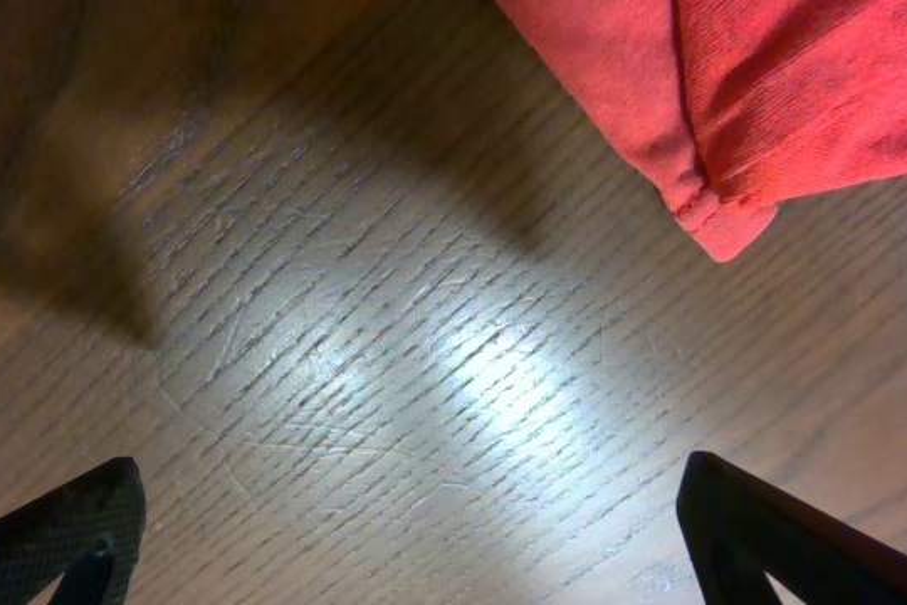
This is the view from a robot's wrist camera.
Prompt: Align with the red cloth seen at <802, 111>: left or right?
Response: right

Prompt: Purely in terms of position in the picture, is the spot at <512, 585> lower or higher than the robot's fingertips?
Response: Lower.

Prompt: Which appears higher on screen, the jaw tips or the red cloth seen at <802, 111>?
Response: The red cloth seen at <802, 111>.

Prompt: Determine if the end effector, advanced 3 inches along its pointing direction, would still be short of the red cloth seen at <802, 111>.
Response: No.

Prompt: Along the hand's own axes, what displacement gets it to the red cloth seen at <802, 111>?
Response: 2.7 inches right; 2.4 inches up; 1.1 inches forward.

